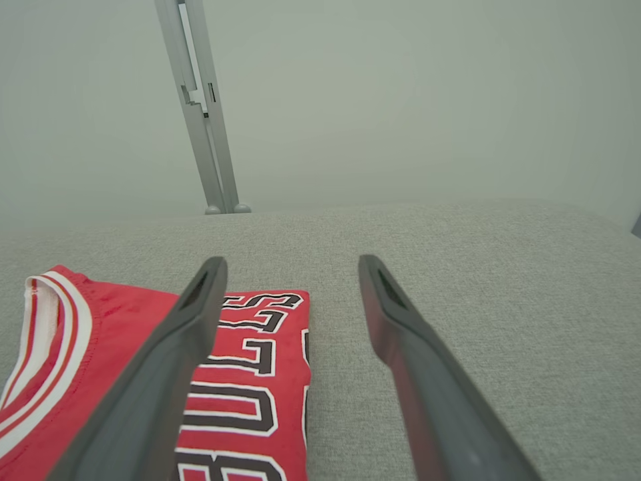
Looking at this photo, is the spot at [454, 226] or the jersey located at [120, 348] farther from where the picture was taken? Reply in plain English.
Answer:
In this photo, of the spot at [454, 226] and the jersey located at [120, 348], the more distant one is the spot at [454, 226].
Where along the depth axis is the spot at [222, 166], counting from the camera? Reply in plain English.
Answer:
In this image, the depth of the spot at [222, 166] is roughly 28.0 in.
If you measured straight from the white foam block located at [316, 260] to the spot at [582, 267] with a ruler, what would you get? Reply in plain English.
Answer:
No white foam block in view, so I can't say.
